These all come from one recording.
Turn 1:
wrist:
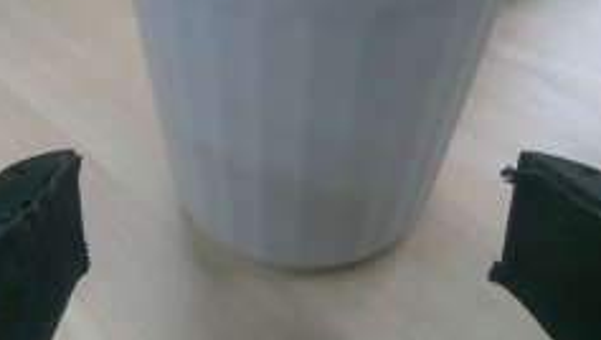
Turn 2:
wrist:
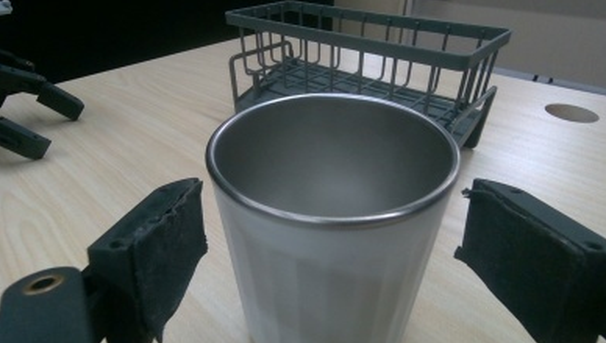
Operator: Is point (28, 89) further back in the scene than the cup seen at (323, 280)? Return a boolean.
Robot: True
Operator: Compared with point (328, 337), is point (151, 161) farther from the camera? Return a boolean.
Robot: True
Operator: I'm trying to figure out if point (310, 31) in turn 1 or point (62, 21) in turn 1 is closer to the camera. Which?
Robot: Point (310, 31) in turn 1 sits closer.
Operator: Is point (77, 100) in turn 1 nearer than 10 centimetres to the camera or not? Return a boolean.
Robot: False
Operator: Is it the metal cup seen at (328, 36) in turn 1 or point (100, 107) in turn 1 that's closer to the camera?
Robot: It looks like the metal cup seen at (328, 36) in turn 1 is nearer.
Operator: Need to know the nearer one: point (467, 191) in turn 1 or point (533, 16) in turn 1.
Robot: The closer one is point (467, 191) in turn 1.
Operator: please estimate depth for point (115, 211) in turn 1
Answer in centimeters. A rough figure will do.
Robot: Looks like 17 centimetres.
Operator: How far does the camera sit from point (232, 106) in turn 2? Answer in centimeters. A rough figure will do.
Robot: Roughly 40 centimetres from the viewpoint.
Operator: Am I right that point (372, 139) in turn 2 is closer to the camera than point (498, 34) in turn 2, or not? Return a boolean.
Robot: True
